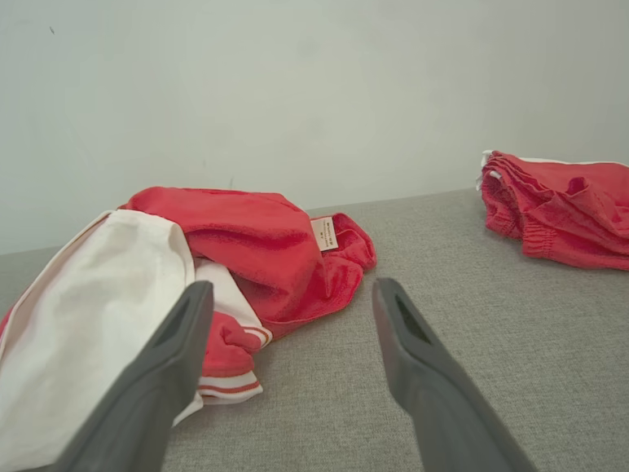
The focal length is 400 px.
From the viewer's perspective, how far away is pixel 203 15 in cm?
53.8

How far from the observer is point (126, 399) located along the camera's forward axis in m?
0.067

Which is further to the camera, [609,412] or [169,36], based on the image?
[169,36]

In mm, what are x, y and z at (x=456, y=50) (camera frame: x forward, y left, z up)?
(557, -188, 245)

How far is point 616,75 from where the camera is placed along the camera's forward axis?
569mm

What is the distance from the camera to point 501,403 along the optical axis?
201 mm

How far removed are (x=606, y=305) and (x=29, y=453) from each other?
343 mm

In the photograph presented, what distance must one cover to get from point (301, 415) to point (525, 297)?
17.3 centimetres

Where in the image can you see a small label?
[323,234]

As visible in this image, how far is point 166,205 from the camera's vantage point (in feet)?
0.844

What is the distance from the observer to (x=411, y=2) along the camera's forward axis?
1.756 ft

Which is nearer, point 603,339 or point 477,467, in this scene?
point 477,467

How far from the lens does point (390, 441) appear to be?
190mm

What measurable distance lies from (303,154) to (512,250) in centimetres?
36.2

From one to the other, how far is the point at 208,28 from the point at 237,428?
1.686 ft

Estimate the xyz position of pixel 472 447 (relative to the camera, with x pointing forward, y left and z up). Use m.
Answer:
(0.064, -0.027, -0.036)

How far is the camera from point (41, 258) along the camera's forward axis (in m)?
0.443

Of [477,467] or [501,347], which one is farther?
[501,347]
